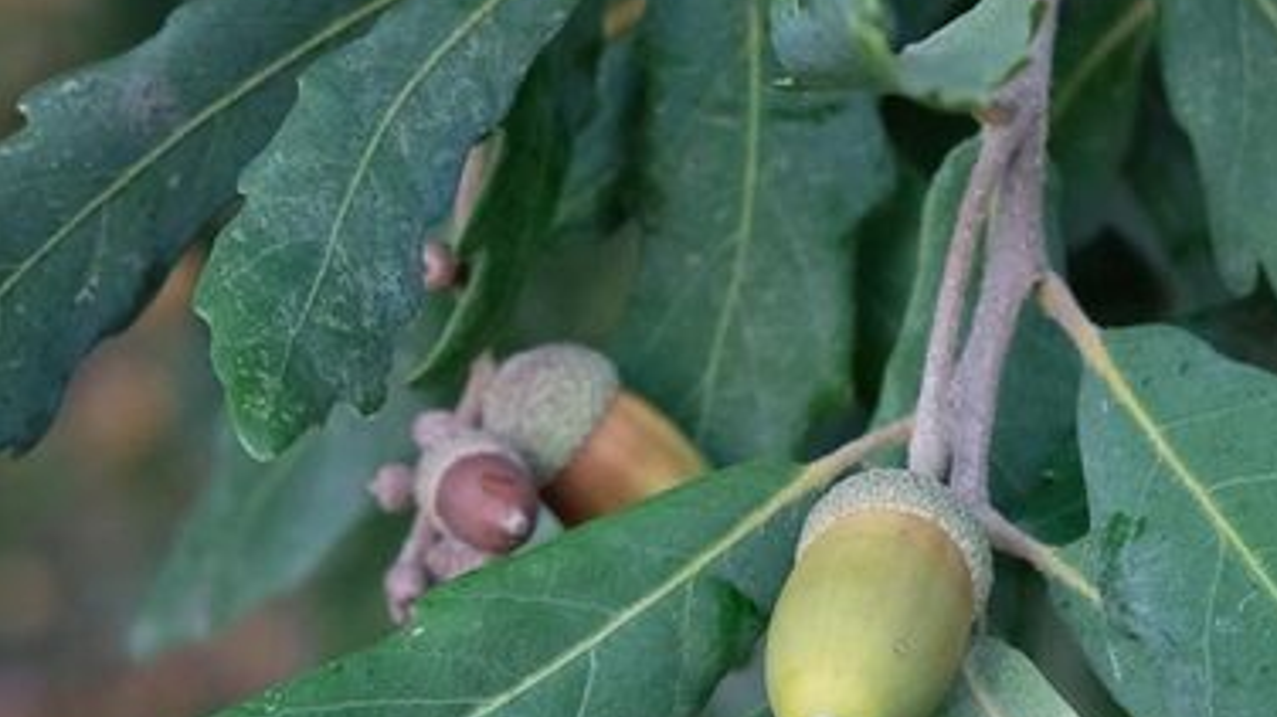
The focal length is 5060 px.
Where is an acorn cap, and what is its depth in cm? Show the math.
Location: (905, 504)
Edge pixels: (823, 494), (986, 541)
Size in pixels = sqrt((986 - 823)**2 + (541 - 494)**2) = 170 px
Physical size ~ 1.4 cm
Distance = focal length * physical size / size in pixels = 5060 * 1.4 / 170 = 41.7 cm
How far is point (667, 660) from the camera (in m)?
0.413
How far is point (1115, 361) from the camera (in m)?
0.421
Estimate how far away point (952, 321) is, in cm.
41.7
